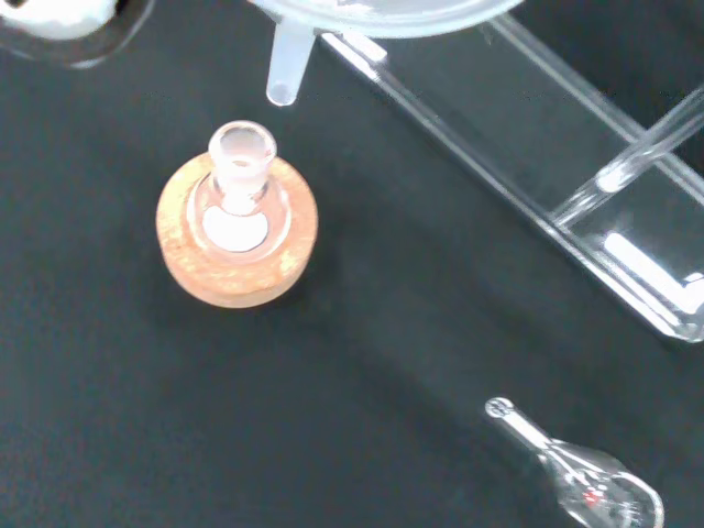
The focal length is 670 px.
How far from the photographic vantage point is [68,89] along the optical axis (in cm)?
37.3

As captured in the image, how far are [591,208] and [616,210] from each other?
0.055ft

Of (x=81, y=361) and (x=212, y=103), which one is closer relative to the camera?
(x=81, y=361)

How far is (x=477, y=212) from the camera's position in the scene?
401 mm

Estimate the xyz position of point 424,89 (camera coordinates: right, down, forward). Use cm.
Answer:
(4.3, -10.9, 41.9)

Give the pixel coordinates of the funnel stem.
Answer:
[285, 69]

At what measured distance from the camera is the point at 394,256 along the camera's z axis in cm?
38.2

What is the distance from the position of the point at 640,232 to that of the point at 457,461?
0.609 ft

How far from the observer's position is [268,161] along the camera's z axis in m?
0.291

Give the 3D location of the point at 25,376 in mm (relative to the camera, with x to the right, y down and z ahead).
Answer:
(-157, 54, 324)

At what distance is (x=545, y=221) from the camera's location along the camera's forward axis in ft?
1.337

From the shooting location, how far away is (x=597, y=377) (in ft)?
1.258

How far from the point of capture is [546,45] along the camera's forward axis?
17.68 inches

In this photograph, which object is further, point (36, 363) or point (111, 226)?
point (111, 226)

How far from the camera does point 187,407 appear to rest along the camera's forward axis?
13.18 inches

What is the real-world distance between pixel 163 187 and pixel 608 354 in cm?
26.8

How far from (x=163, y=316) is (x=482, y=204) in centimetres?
19.4

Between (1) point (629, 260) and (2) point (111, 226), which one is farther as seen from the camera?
(1) point (629, 260)
